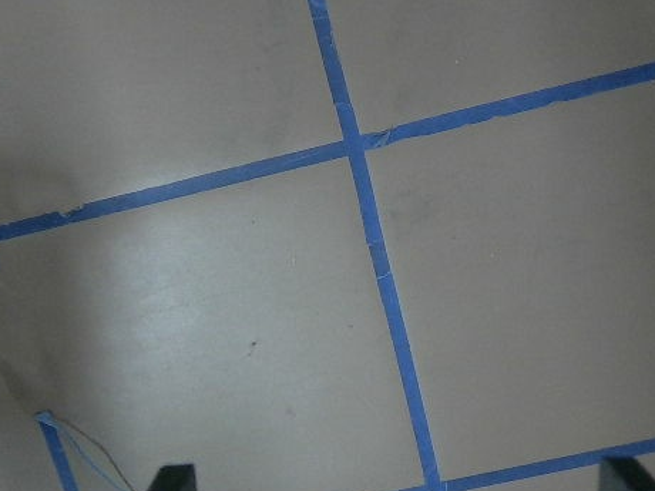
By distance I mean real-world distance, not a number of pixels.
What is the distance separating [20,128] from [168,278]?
12.9 cm

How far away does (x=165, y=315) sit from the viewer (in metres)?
0.436

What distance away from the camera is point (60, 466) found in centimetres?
46.5

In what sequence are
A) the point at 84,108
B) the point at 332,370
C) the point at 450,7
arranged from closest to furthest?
1. the point at 450,7
2. the point at 84,108
3. the point at 332,370

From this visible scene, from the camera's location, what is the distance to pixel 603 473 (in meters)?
0.141

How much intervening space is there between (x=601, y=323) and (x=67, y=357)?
0.351m

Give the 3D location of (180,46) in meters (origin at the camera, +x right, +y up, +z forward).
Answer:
(-0.088, 0.119, 0.397)

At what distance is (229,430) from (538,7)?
1.091 feet

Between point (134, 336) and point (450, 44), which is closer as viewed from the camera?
point (450, 44)

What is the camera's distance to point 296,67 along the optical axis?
39.6 centimetres

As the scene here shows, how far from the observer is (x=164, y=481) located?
0.137m

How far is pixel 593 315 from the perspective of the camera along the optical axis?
42.0 centimetres

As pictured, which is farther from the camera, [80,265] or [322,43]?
[80,265]

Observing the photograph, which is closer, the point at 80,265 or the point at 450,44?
the point at 450,44

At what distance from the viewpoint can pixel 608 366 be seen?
16.84 inches

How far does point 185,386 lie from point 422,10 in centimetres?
28.3

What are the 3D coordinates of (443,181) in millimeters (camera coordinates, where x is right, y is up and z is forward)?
(72, 40, 407)

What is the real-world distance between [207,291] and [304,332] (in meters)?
0.068

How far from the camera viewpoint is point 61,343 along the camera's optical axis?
0.445 m

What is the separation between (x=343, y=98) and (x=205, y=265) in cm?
13.7

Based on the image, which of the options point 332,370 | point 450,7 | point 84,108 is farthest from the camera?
point 332,370

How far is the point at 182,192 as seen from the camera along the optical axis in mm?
417

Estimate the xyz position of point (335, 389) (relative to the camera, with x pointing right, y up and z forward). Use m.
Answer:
(0.005, -0.096, 0.442)
